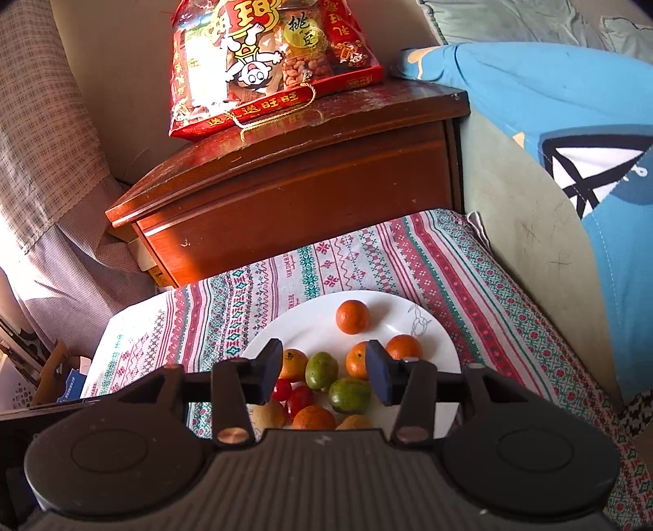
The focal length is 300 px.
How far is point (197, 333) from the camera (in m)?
0.347
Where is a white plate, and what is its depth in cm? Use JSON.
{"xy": [307, 327], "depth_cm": 29.8}
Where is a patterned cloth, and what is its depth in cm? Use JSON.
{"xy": [427, 259], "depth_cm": 32.6}
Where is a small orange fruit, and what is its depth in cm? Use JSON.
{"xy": [293, 367], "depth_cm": 24.6}
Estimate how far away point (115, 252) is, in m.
0.512
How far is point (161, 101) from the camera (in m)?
0.597
